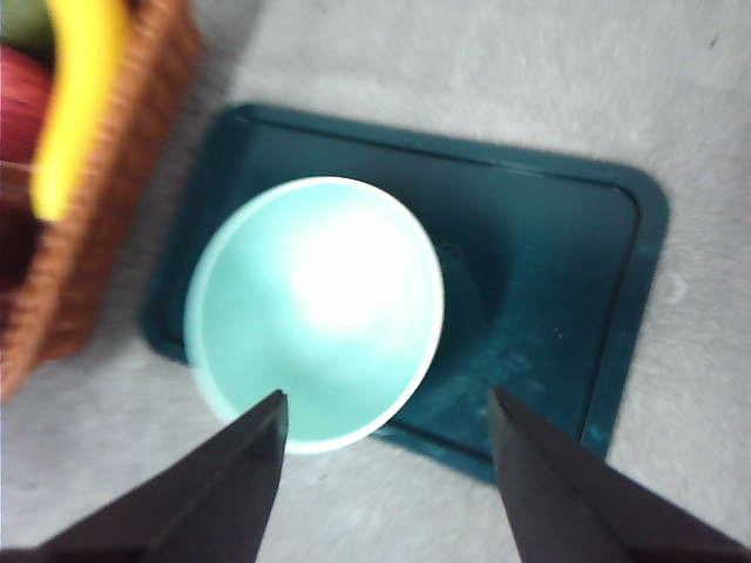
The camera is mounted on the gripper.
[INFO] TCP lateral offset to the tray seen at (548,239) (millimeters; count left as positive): -80
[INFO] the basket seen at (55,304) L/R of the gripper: left
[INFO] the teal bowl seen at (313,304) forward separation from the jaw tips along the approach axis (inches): 6
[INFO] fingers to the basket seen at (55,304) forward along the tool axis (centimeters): 15
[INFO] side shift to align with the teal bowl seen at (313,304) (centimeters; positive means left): +4
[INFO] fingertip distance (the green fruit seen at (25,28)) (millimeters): 368
